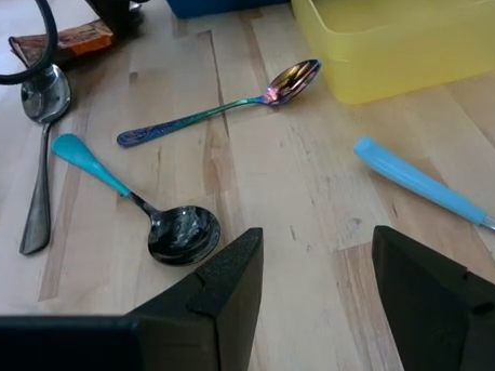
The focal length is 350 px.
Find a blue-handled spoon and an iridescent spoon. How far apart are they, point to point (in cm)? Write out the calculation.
Blue-handled spoon: pixel (184, 230), depth ≈ 20.7 cm
Iridescent spoon: pixel (292, 80), depth ≈ 27.9 cm
Offset in the image plane ≈ 12.7 cm
Depth offset = 27.9 - 20.7 = 7.2 cm
Straight-line distance = √(offset in the image plane² + depth offset²) = √(12.7² + 7.2²) = 14.6 cm
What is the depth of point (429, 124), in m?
0.256
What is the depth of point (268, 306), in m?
0.190
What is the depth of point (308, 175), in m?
0.241
